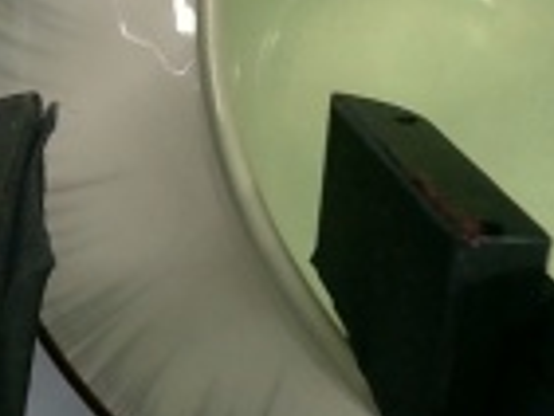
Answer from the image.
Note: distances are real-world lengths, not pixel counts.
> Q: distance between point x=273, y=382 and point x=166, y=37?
6.7 centimetres.
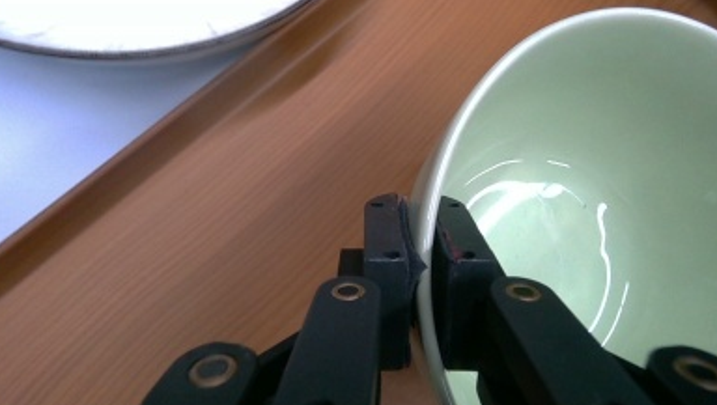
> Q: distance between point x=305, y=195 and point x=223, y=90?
4.7 centimetres.
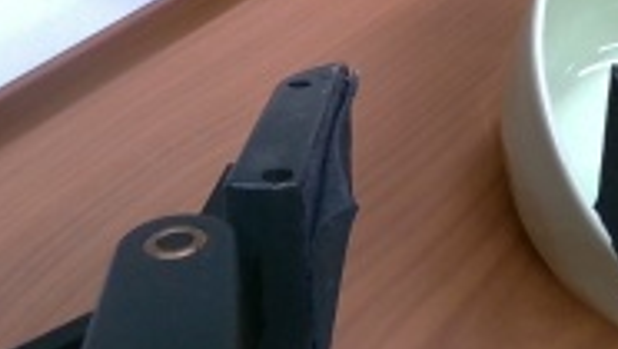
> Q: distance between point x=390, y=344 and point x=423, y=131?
5.7 centimetres.
